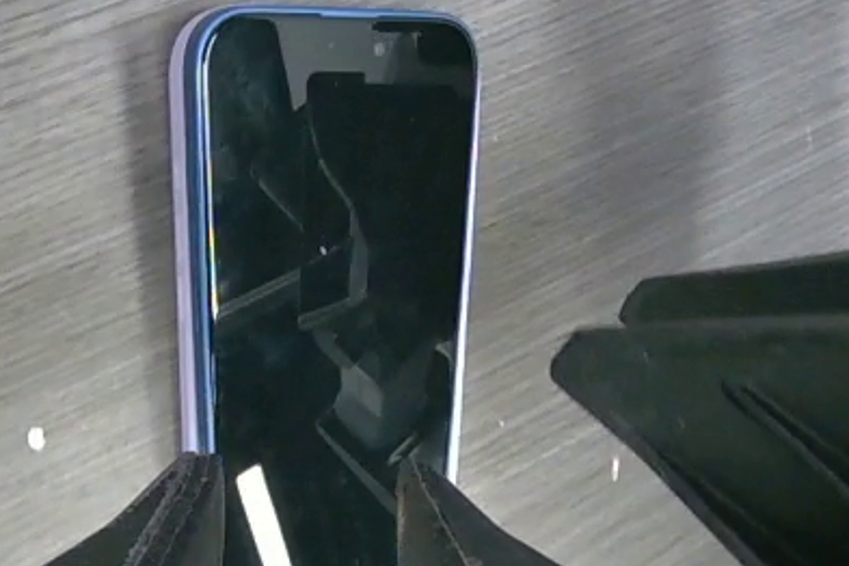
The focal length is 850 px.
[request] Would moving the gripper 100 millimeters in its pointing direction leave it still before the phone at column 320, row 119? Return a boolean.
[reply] false
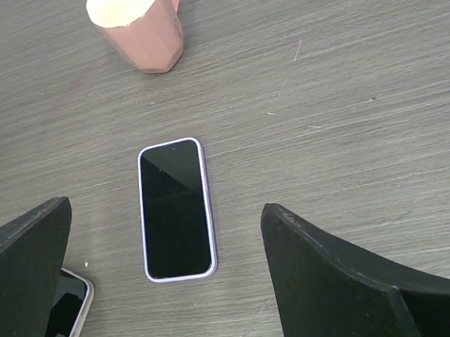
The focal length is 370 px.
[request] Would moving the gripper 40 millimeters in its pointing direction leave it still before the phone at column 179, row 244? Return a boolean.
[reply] true
